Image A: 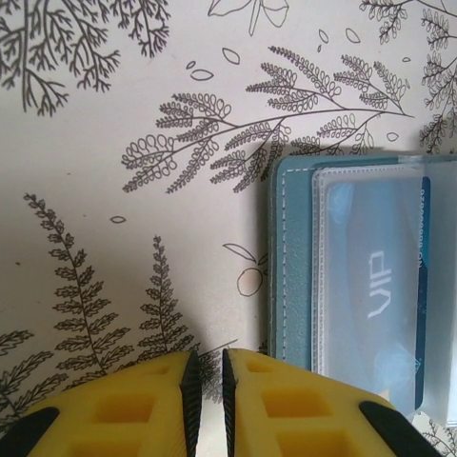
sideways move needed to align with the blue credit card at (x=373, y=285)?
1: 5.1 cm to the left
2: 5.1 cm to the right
2
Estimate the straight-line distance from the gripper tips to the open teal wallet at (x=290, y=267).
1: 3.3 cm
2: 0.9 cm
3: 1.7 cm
1
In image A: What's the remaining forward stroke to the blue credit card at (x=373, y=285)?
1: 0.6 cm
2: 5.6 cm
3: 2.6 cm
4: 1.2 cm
3
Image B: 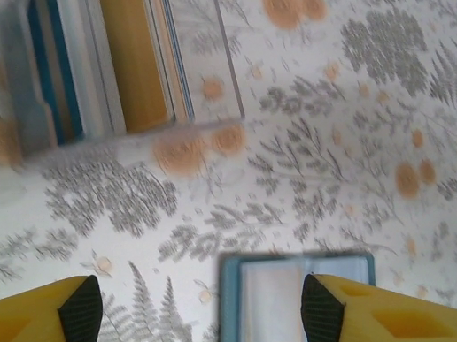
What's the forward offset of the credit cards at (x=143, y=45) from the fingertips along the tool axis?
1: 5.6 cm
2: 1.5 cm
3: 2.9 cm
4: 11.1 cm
4
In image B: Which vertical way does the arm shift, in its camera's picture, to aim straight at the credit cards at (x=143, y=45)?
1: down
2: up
2
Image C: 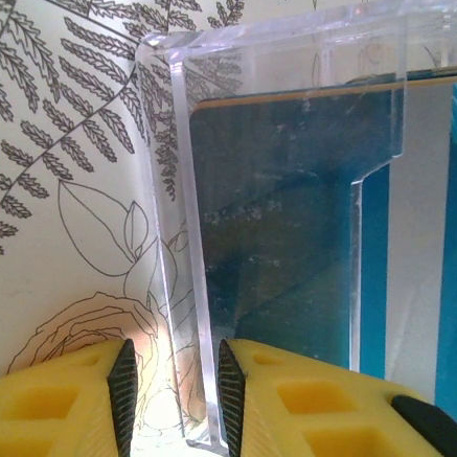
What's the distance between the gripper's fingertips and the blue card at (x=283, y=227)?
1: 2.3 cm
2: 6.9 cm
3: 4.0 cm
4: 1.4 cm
3
